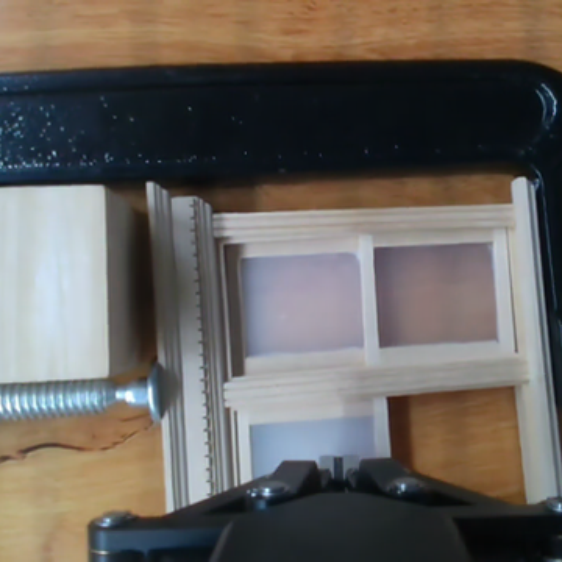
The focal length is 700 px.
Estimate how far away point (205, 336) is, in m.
0.263
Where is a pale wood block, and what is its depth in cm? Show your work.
Pixel: (22, 272)
Edge pixels: (21, 188), (25, 382)
Apparent span = sqrt((25 - 21)^2 + (382 - 188)^2) = 194 px
True span ≈ 6.0 cm
Distance = focal length * true span / apparent span = 700 * 6.0 / 194 = 21.6 cm
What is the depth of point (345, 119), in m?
0.279
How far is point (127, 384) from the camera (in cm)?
25.5
